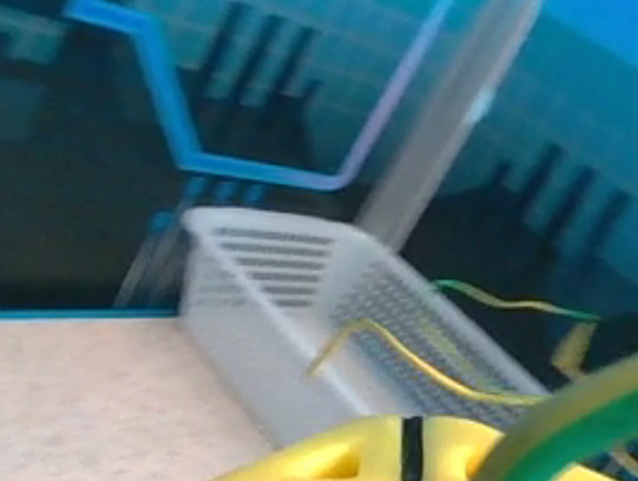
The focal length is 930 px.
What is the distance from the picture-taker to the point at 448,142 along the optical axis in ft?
3.243

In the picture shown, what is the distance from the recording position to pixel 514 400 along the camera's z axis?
2.877ft

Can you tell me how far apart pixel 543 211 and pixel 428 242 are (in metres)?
0.141

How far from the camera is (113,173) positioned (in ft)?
2.555

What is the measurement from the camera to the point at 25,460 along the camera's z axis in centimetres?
64.1

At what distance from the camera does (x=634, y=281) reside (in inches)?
34.04

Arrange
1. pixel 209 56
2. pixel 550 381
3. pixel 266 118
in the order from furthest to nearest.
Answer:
pixel 550 381 > pixel 266 118 > pixel 209 56

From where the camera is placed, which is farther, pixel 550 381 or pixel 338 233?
pixel 338 233

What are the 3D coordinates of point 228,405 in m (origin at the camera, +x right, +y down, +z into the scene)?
(-0.074, 0.136, 0.810)

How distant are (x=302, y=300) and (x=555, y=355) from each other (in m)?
0.266

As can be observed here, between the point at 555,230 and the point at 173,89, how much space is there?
0.403 meters

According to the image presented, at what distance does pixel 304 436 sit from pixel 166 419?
10.8 cm

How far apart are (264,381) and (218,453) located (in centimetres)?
6.9

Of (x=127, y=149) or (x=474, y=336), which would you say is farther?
(x=474, y=336)

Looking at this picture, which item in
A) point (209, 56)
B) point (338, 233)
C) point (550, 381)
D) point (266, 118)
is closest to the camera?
point (209, 56)

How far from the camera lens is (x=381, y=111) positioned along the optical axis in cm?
94.9

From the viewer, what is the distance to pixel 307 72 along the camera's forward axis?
84.9cm

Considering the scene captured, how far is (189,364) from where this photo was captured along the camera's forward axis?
836 mm

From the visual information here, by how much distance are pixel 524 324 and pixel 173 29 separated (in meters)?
0.458

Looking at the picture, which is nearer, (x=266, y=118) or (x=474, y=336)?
(x=266, y=118)

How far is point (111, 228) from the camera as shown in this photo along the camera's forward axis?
815 mm

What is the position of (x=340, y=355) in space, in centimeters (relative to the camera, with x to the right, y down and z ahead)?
(2.3, 11.5, 97.0)

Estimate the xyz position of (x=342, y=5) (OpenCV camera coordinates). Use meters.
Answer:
(0.021, -0.211, 0.824)
